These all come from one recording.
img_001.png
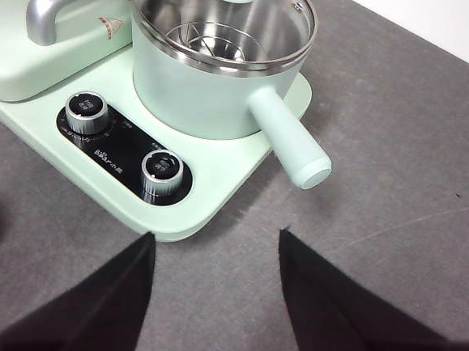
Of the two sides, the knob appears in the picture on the left.
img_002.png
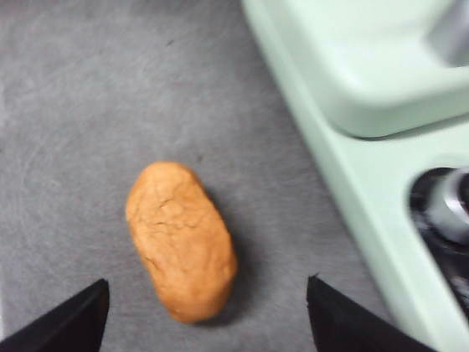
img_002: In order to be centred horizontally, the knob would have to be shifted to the left.
